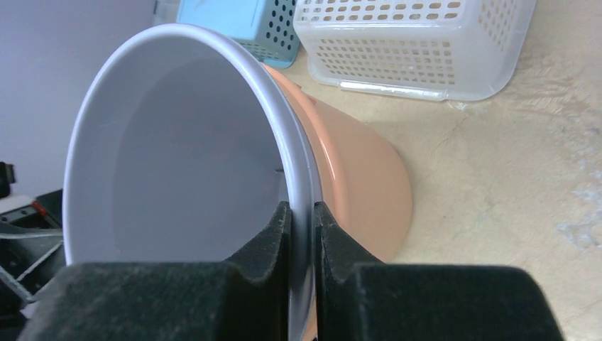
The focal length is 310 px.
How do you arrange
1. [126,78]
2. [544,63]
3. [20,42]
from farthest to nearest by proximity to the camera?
[20,42]
[544,63]
[126,78]

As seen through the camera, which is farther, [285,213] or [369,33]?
[369,33]

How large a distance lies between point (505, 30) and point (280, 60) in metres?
0.298

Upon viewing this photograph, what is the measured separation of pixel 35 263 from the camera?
0.929 ft

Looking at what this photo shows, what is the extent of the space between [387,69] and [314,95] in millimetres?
124

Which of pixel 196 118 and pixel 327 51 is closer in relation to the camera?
pixel 196 118

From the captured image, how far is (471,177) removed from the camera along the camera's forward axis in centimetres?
34.3

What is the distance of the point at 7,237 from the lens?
0.279 meters

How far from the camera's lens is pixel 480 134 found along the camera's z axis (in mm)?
338

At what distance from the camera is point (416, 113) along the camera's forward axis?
37.6 cm

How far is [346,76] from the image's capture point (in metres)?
0.418

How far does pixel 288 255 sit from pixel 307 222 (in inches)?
1.02

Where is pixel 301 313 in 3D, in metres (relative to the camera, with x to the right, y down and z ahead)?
(-0.002, 0.058, 0.129)

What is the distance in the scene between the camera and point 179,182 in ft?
0.929

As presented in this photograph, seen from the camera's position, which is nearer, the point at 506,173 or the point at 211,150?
the point at 211,150

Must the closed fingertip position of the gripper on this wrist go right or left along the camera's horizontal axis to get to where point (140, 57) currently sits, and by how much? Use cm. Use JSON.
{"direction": "left", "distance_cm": 11.3}

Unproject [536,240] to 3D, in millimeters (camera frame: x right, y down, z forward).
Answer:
(233, 66, 310)

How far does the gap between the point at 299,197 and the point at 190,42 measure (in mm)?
128

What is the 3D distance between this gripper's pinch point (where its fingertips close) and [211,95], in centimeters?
14.5

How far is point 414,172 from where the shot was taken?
14.80 inches

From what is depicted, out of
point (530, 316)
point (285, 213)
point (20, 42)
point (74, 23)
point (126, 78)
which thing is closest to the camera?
point (530, 316)

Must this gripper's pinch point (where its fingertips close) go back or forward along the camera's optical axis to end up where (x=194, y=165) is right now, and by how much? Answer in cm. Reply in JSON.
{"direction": "forward", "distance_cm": 13.6}

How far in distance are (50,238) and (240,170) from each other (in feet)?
0.606

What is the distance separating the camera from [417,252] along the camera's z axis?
14.69 inches

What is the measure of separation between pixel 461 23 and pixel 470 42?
24 millimetres

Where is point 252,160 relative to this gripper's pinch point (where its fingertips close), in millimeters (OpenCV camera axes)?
(-52, -31, 154)

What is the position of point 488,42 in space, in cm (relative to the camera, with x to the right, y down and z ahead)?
(17.0, -12.5, 28.7)
